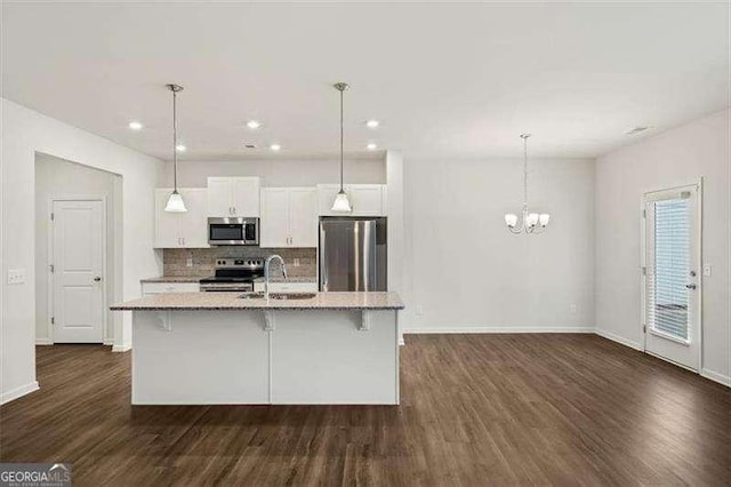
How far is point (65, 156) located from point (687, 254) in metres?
7.02

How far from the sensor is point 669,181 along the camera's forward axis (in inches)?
203

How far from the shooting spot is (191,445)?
3090 millimetres

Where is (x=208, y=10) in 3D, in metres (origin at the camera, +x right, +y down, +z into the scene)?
(-0.90, -1.33, 2.49)

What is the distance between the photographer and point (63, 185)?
20.4ft

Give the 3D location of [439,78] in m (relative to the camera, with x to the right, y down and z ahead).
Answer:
(0.59, -1.33, 3.51)

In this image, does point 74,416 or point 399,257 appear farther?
point 399,257

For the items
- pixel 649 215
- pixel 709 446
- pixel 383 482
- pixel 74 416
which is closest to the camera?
pixel 383 482

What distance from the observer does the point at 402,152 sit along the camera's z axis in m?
6.30

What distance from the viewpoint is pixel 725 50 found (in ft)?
9.91

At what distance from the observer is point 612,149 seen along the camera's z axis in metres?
6.23

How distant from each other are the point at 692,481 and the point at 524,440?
38.4 inches

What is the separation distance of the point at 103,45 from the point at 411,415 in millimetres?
3550

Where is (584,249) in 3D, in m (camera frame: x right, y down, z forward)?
(3.46, 0.10, 6.88)

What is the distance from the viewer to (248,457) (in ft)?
9.51

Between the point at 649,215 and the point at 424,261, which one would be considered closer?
the point at 649,215

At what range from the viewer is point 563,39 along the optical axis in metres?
2.85

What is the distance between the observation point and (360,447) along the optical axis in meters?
3.04

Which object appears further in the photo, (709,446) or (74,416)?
(74,416)

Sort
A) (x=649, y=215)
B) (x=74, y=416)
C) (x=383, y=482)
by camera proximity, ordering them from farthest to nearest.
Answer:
(x=649, y=215) → (x=74, y=416) → (x=383, y=482)

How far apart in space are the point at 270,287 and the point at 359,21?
4.29 m

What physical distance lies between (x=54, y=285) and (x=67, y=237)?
2.32 ft

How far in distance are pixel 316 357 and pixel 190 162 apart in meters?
4.52
